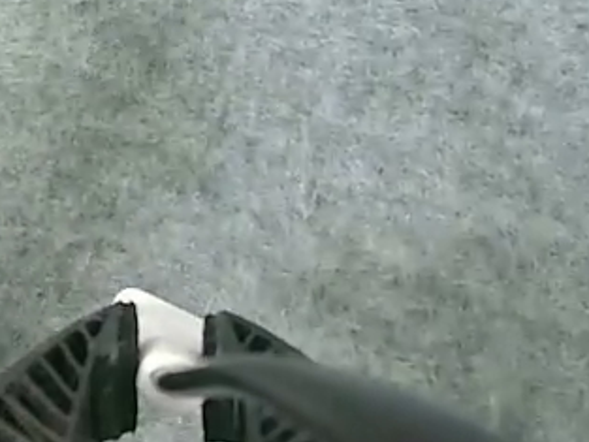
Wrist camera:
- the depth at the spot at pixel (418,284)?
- 0.220 m
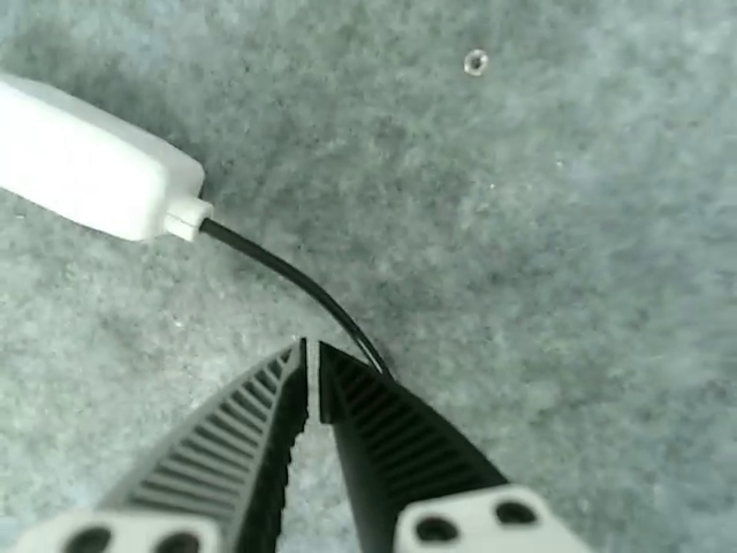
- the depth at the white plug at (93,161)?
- 0.108 m
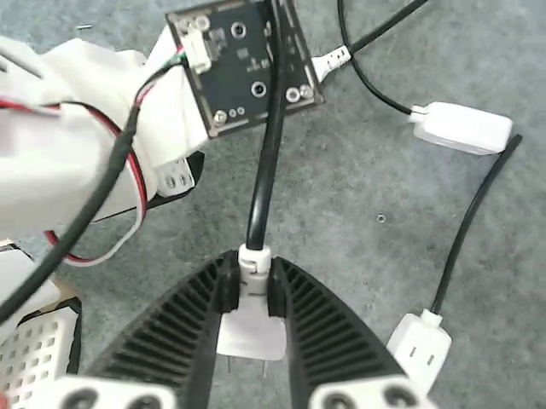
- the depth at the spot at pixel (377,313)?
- 0.260 m
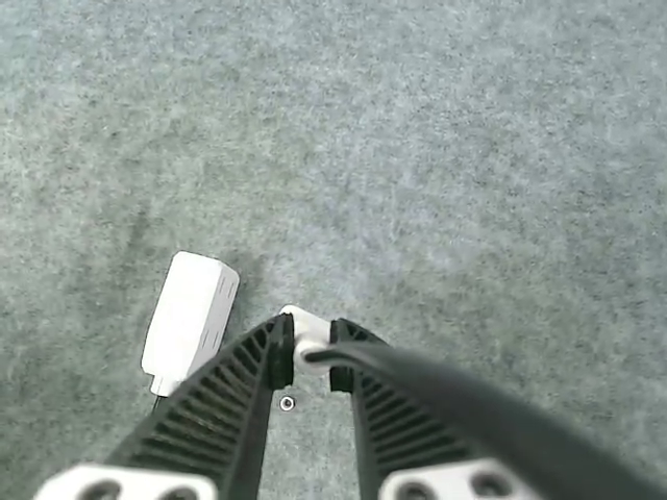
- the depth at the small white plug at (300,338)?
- 0.130 m
